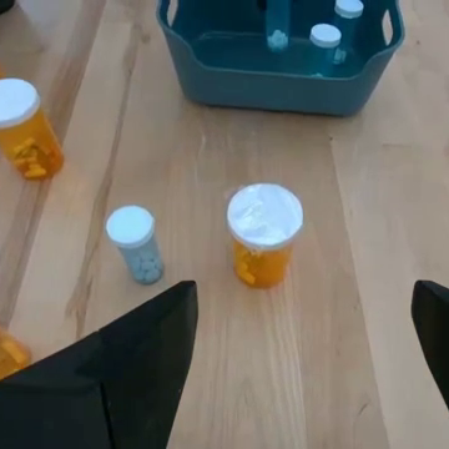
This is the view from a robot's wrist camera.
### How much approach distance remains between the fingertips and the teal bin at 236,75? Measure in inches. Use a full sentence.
For the fingertips to be even with the teal bin at 236,75, the arm must advance 10.4 in.

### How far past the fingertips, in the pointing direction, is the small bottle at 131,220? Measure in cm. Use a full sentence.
The axial distance from the jaws to the small bottle at 131,220 is 12.6 cm.

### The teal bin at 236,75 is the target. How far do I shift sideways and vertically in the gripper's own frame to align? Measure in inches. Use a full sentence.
The in-plane displacement from the gripper axis to the teal bin at 236,75 amounts to 1.4 in to the left and 2.2 in up.

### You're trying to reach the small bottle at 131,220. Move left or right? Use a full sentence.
Measured against the claw, the small bottle at 131,220 lies left.

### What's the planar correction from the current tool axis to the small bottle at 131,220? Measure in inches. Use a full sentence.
The in-plane displacement from the gripper axis to the small bottle at 131,220 amounts to 3.5 in to the left and 0.9 in down.

